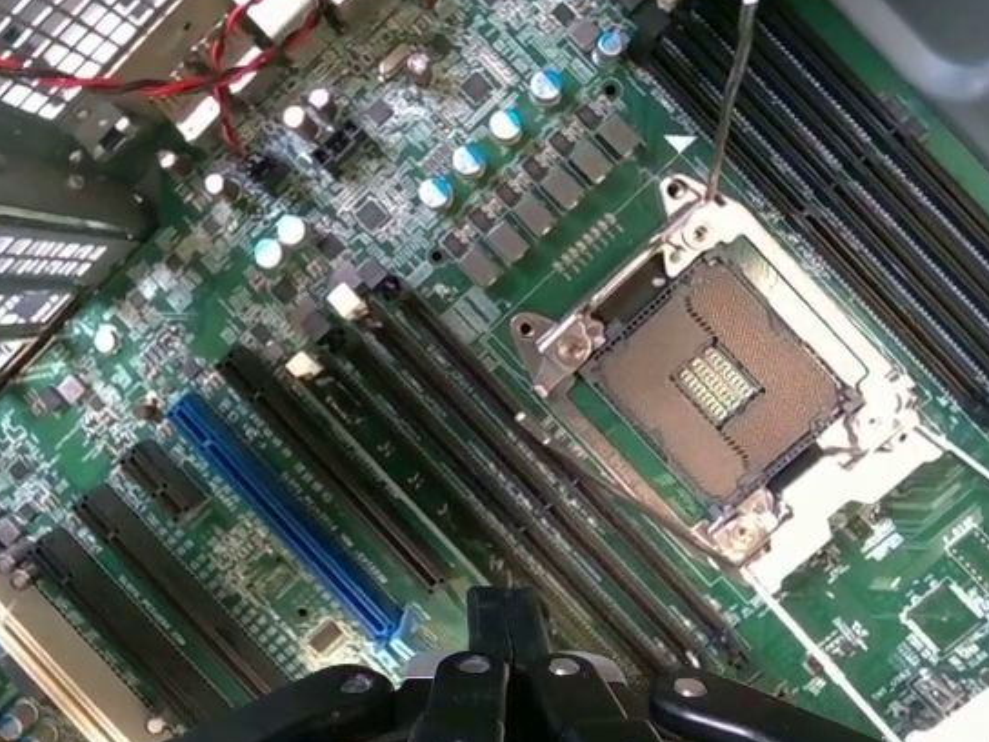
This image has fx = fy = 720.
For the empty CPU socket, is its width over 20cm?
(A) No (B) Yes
A

